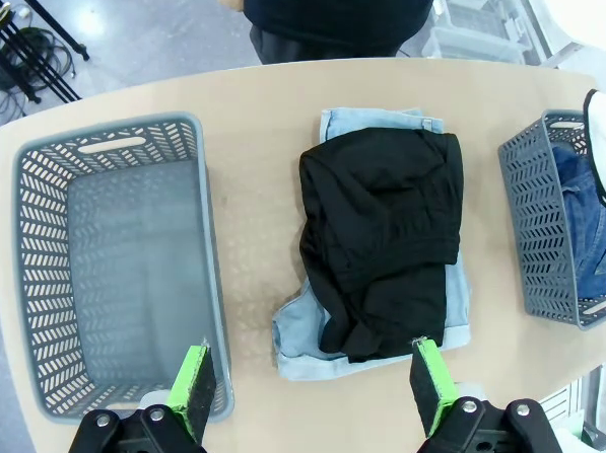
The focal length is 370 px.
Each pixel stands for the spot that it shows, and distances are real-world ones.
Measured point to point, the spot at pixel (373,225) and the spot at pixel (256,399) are 27 centimeters apart.
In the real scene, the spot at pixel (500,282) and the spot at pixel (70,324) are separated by 61 centimeters, point to point.
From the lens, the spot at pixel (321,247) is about 41 centimeters away.
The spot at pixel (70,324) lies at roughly 39 centimeters from the camera.
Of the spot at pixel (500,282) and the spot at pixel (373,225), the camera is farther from the spot at pixel (500,282).
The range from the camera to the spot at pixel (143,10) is 139 centimeters.
